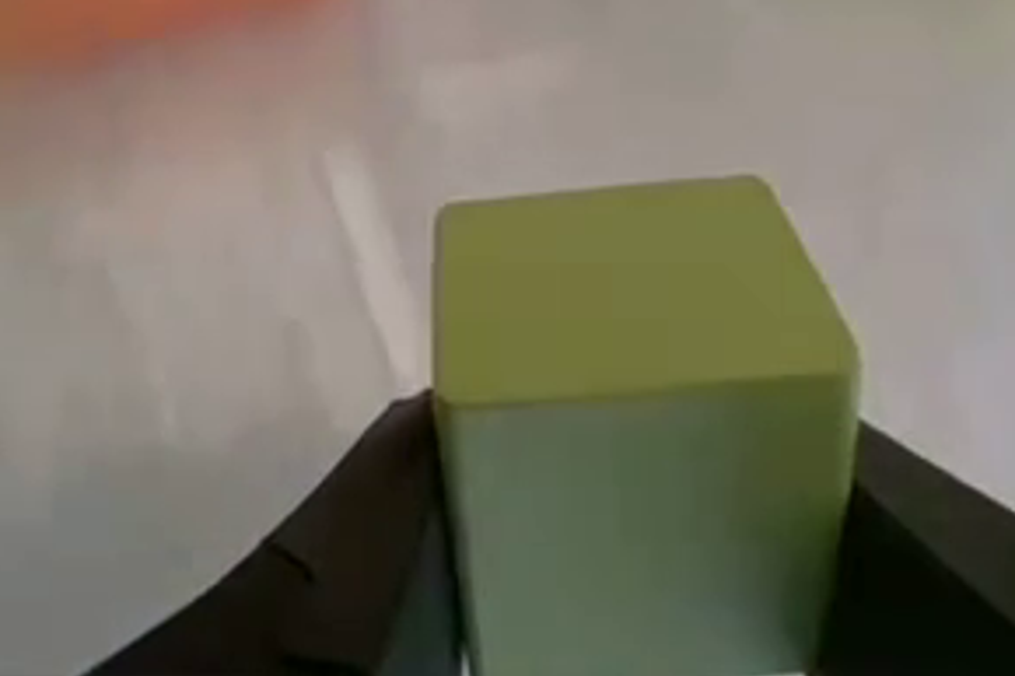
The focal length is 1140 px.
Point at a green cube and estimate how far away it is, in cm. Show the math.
Location: (645, 334)
Edge pixels: (443, 452), (855, 418)
Size in the image = sqrt((855 - 443)^2 + (452 - 418)^2) = 413 px
Actual size ≈ 2.9 cm
Distance = focal length * actual size / size in the image = 1140 * 2.9 / 413 = 8.0 cm
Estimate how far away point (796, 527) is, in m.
0.085
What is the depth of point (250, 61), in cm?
21.8
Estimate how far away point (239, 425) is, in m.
0.204
